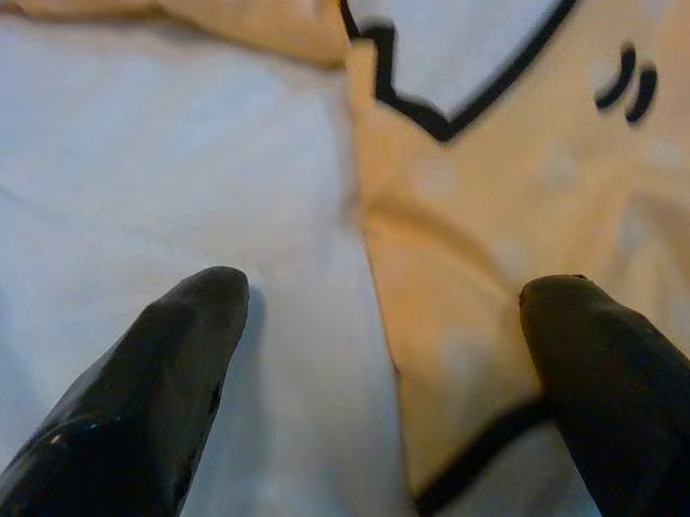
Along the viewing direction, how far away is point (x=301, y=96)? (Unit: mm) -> 143 mm from the camera.
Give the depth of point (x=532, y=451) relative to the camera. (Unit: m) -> Close to 0.090 m.
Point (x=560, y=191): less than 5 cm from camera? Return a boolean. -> False
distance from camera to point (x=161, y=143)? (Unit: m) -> Roughly 0.137 m.
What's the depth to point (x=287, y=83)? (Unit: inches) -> Close to 5.8 in.
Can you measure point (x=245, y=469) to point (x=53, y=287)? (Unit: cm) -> roughly 6.9 cm
